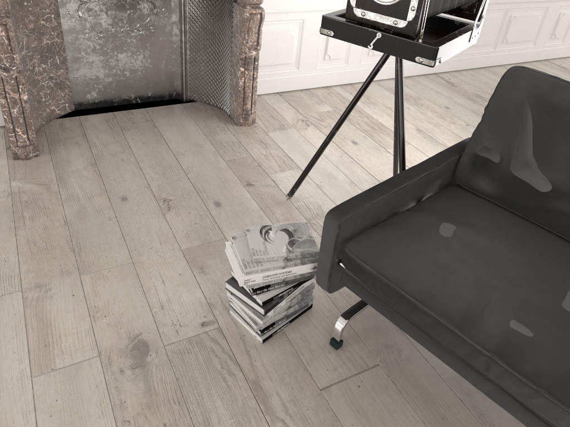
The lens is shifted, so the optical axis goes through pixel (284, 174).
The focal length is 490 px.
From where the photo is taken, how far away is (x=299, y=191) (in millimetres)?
2724

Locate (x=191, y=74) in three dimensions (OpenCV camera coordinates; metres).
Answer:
(-0.66, -0.70, 3.48)

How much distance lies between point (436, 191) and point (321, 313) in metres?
0.68

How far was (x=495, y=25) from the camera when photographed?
4614 mm

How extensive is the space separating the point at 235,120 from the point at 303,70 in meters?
0.85

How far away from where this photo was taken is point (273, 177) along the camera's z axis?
2.83m

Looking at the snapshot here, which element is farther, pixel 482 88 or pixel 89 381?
pixel 482 88

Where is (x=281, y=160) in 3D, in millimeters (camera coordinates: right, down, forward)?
(-19, -84, 2991)

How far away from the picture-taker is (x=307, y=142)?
3220 mm

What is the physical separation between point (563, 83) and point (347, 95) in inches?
89.4

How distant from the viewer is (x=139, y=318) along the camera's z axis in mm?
1891

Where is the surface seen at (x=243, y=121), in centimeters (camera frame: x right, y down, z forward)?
(-28, -35, 331)

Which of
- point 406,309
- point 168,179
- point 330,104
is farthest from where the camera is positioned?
point 330,104

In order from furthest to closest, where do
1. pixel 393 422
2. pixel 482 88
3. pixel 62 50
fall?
pixel 482 88 → pixel 62 50 → pixel 393 422

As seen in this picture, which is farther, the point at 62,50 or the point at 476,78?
the point at 476,78

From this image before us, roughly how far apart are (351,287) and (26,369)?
3.72 feet

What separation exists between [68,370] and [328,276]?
0.95 m

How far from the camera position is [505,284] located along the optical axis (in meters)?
1.47

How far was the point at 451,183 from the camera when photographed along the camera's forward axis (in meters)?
2.08

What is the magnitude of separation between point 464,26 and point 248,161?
4.61 ft

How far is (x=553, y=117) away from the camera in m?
1.76

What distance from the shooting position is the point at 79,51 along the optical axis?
10.3ft

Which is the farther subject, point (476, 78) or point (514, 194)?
point (476, 78)
